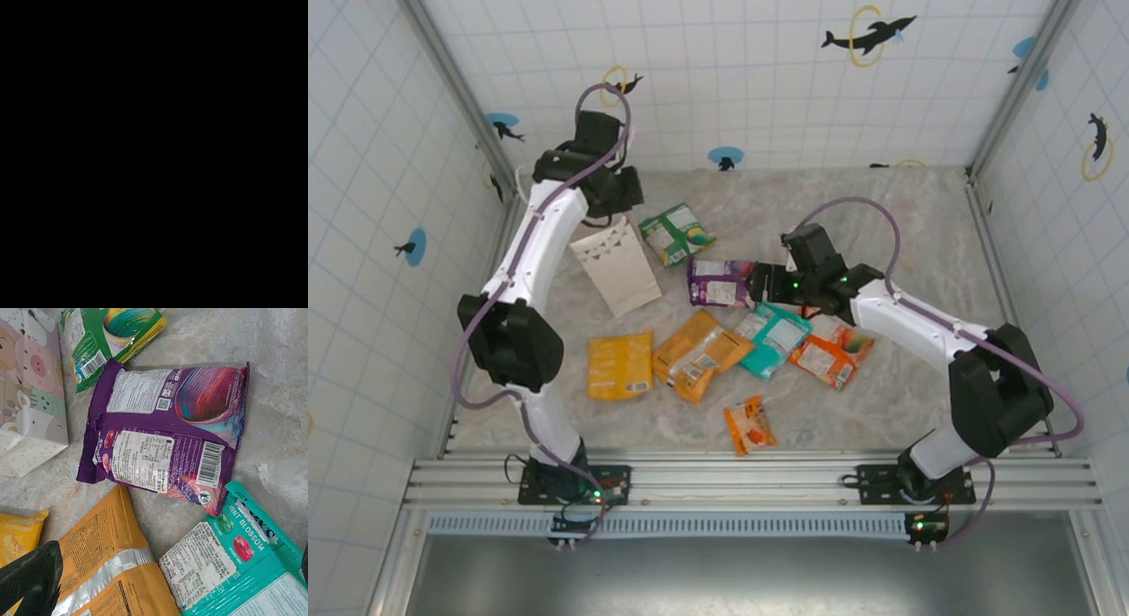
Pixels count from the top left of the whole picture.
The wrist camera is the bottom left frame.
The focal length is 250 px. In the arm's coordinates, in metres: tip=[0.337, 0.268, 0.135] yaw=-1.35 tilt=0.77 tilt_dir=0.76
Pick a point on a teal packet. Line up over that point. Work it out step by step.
Teal packet: pixel (252, 565)
Spot straight below the gripper: (245, 532)
Error right in the image ≈ 0.004 m
Error up in the image ≈ -0.021 m
Image right, in the arm's axes = (cos(yaw), sin(yaw)) = (cos(-1.35), sin(-1.35)) = (0.219, -0.976)
Image up, in the arm's axes = (-sin(yaw), cos(yaw)) = (0.976, 0.219)
Move = error right × image right + error up × image up = 0.004 × (0.219, -0.976) + (-0.021) × (0.976, 0.219) = (-0.020, -0.009) m
Target = tip + move = (0.337, 0.268) + (-0.020, -0.009) = (0.317, 0.259) m
Length of the move = √((-0.020)² + (-0.009)²) = 0.022 m
Lined up before moving (within 0.02 m)? 0.022 ≥ 0.02, so no
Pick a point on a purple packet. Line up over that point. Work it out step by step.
Purple packet: pixel (169, 442)
Spot straight below the gripper: (245, 532)
Error right in the image ≈ -0.056 m
Error up in the image ≈ 0.072 m
Image right, in the arm's axes = (cos(yaw), sin(yaw)) = (cos(-1.35), sin(-1.35)) = (0.219, -0.976)
Image up, in the arm's axes = (-sin(yaw), cos(yaw)) = (0.976, 0.219)
Move = error right × image right + error up × image up = -0.056 × (0.219, -0.976) + 0.072 × (0.976, 0.219) = (0.058, 0.070) m
Target = tip + move = (0.337, 0.268) + (0.058, 0.070) = (0.395, 0.338) m
Length of the move = √(0.058² + 0.070²) = 0.091 m
Lined up before moving (within 0.02 m)? 0.091 ≥ 0.02, so no
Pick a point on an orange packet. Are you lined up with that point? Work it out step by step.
Orange packet: pixel (105, 565)
Spot straight below the gripper: (245, 532)
Error right in the image ≈ -0.120 m
Error up in the image ≈ -0.031 m
Image right, in the arm's axes = (cos(yaw), sin(yaw)) = (cos(-1.35), sin(-1.35)) = (0.219, -0.976)
Image up, in the arm's axes = (-sin(yaw), cos(yaw)) = (0.976, 0.219)
Move = error right × image right + error up × image up = -0.120 × (0.219, -0.976) + (-0.031) × (0.976, 0.219) = (-0.057, 0.110) m
Target = tip + move = (0.337, 0.268) + (-0.057, 0.110) = (0.280, 0.378) m
Length of the move = √((-0.057)² + 0.110²) = 0.124 m
Lined up (within 0.02 m)? 0.124 ≥ 0.02, so no
